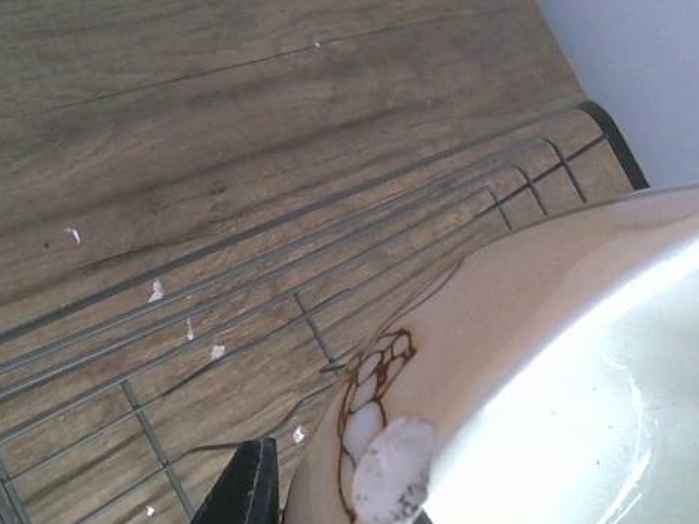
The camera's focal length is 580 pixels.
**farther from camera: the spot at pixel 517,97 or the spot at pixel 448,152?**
The spot at pixel 517,97

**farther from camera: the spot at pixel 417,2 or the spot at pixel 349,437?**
The spot at pixel 417,2

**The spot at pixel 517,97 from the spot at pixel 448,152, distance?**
5.0 inches

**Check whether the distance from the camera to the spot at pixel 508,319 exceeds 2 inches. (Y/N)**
Y

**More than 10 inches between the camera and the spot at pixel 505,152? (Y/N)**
Y

